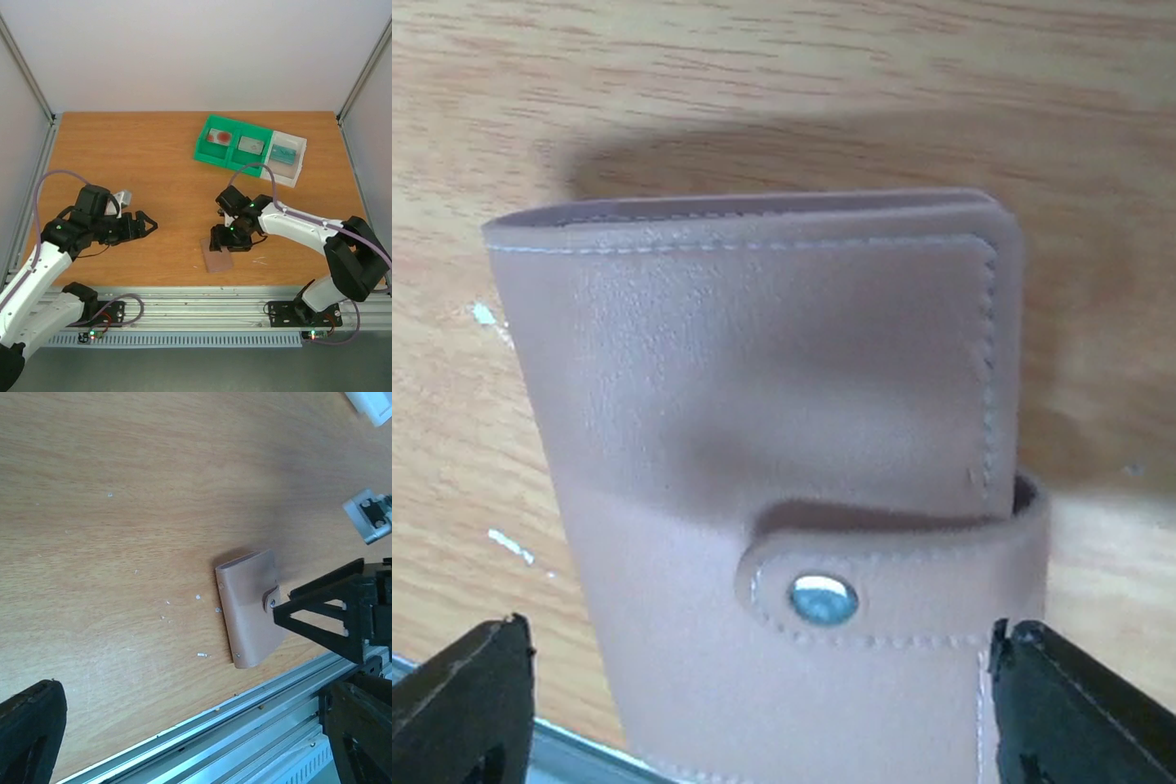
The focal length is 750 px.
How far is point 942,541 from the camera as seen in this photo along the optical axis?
9.9cm

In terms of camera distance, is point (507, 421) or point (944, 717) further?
point (507, 421)

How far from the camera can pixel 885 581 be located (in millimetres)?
102

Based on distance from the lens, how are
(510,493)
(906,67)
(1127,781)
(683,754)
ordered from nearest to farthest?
(1127,781), (906,67), (683,754), (510,493)

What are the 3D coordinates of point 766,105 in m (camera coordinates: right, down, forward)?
(-0.003, -0.040, 0.104)

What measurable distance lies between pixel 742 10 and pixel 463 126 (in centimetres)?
5.3

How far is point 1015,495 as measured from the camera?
105mm

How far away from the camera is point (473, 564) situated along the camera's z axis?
17.3cm

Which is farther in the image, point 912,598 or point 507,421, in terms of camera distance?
point 507,421

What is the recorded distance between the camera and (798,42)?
0.326 ft

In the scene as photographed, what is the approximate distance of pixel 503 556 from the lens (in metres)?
0.17

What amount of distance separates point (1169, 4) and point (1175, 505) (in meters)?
0.07

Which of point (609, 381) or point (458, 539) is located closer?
point (609, 381)

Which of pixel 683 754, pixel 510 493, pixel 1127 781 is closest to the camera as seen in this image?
pixel 1127 781

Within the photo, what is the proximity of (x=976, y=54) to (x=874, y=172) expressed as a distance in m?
0.02

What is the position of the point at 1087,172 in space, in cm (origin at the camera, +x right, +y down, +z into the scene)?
(3.8, -2.8, 9.5)

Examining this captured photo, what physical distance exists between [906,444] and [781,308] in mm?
23

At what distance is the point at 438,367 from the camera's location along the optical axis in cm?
14.8

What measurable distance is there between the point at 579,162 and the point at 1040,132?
0.225 ft

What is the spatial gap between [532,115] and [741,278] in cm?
5.2

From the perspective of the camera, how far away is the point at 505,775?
8.9 cm

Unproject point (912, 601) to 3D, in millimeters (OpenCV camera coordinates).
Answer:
(18, 29, 103)

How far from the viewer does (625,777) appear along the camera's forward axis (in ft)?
0.68
